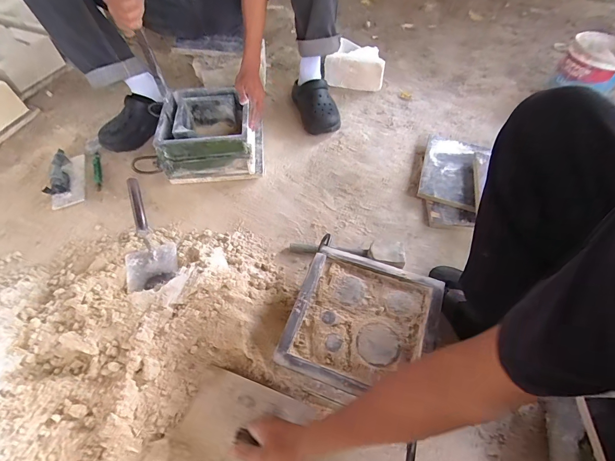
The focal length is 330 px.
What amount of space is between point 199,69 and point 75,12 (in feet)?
1.078

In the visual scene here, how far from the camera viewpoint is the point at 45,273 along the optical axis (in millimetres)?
760

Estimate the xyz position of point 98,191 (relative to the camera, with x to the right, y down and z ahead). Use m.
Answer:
(-0.550, -0.102, 0.870)

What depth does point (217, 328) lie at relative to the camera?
0.618 meters

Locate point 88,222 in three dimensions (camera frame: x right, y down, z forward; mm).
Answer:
(-553, -19, 834)

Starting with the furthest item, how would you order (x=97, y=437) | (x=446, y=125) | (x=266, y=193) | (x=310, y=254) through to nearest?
(x=446, y=125)
(x=266, y=193)
(x=310, y=254)
(x=97, y=437)

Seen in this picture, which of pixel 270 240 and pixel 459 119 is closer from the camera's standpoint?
pixel 270 240

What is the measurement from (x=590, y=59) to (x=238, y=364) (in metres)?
1.346

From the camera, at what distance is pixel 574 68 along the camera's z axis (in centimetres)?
105.1

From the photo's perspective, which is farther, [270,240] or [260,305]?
[270,240]

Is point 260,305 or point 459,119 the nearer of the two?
point 260,305

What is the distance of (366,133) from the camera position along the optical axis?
1.006 m

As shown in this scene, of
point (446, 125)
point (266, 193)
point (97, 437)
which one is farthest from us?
point (446, 125)

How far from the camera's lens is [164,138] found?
78.8 cm

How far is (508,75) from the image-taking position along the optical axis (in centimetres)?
128.7

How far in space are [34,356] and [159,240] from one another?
1.022 ft

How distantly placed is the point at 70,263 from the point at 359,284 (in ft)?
2.203

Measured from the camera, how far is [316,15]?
79.9cm

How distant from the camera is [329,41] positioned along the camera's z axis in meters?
0.847

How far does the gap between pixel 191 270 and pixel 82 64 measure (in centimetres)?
61.3

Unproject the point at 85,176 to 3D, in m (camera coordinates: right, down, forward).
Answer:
(-0.601, -0.148, 0.895)

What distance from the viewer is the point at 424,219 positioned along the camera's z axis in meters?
0.837

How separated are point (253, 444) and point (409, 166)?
76.2cm
